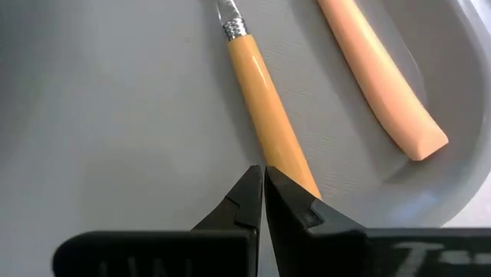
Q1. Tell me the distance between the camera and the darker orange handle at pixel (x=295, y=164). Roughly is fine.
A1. About 112 millimetres

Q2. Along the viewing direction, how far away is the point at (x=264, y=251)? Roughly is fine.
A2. About 113 millimetres

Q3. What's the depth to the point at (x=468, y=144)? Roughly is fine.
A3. About 113 millimetres

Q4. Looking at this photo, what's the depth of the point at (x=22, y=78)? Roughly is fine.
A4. About 124 millimetres

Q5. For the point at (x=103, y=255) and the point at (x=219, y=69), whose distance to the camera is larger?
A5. The point at (x=219, y=69)

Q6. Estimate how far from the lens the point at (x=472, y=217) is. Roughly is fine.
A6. About 127 millimetres

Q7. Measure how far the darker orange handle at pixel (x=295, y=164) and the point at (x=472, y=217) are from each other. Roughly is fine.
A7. About 100 millimetres

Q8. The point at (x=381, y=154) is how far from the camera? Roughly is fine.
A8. About 125 millimetres

